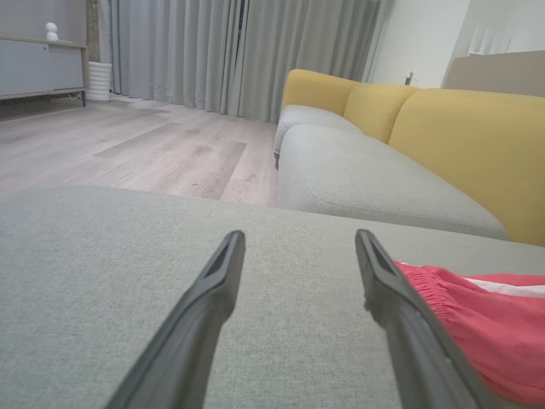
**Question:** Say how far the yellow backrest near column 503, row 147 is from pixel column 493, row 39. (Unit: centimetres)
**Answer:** About 125.7 centimetres.

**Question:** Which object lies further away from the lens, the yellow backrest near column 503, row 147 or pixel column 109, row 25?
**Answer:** Pixel column 109, row 25, by depth.

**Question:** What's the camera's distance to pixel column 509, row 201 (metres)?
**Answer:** It's about 0.711 metres away.

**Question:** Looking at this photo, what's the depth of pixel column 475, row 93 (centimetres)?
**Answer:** Pixel column 475, row 93 sits about 103.2 centimetres away.

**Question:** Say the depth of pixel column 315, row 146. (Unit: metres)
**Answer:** That's 1.010 metres.

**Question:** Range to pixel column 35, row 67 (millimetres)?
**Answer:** The camera is 1949 millimetres from pixel column 35, row 67.

